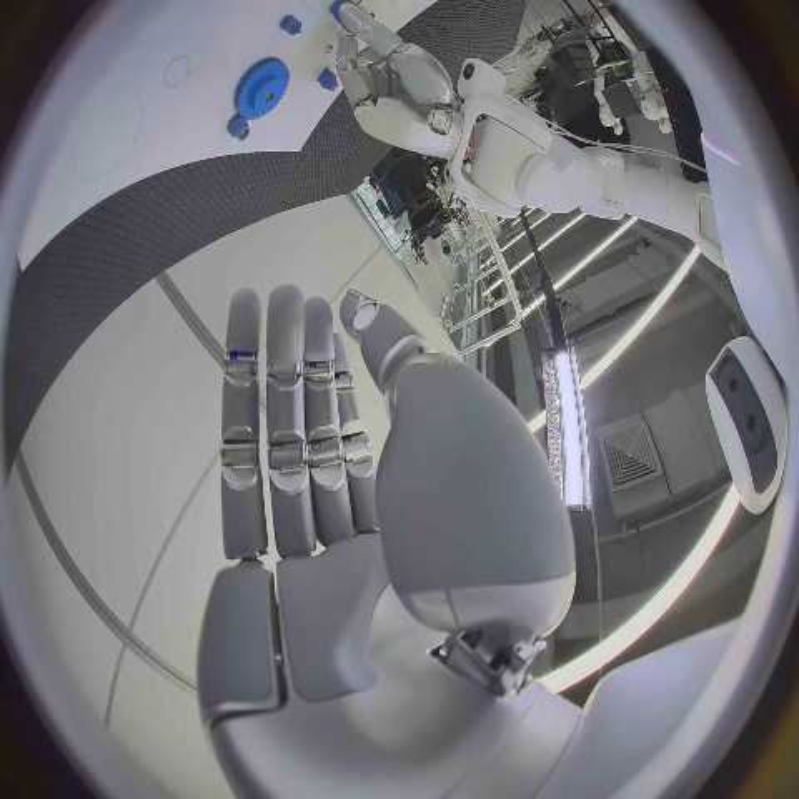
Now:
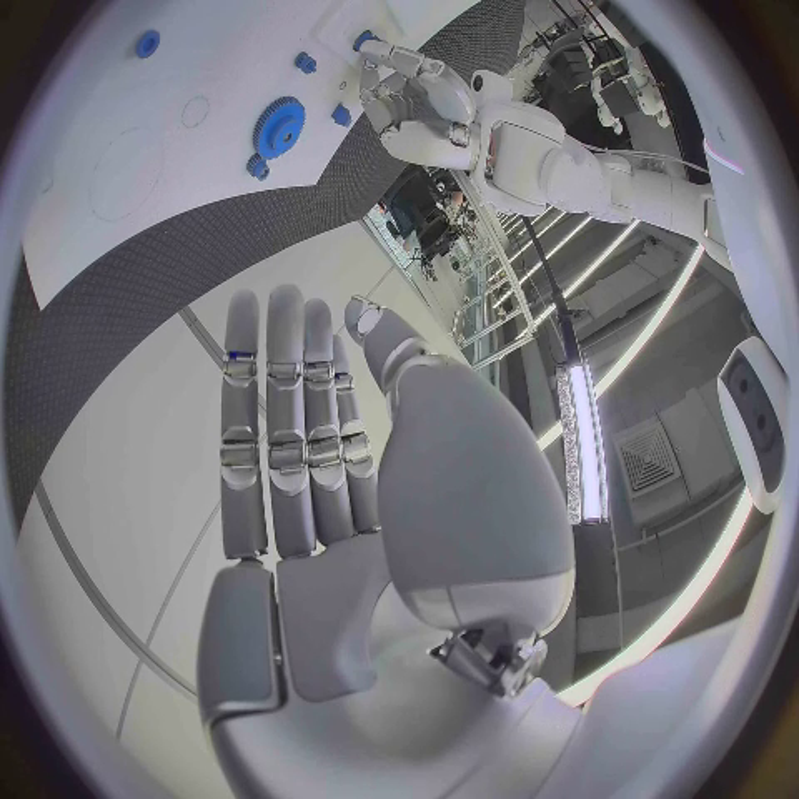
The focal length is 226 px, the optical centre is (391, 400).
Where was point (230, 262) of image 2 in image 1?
[209, 226]
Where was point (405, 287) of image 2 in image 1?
[394, 267]
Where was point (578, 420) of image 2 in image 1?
[562, 411]
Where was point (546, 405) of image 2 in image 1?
[531, 394]
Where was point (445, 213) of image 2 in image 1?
[438, 196]
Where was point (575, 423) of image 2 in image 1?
[559, 414]
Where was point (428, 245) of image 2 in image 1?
[419, 227]
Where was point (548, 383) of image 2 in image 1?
[534, 373]
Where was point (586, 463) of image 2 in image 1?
[570, 454]
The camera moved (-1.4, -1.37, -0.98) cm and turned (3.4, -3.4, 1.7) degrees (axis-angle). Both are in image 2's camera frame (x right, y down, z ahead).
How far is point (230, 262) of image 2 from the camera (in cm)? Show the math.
Same point in image 1: (209, 226)
Lens distortion: too large to triangulate
Depth ≈ 26.0 cm
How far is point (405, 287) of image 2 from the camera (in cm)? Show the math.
Same point in image 1: (394, 267)
Lens distortion: too large to triangulate
Depth ≈ 138.6 cm
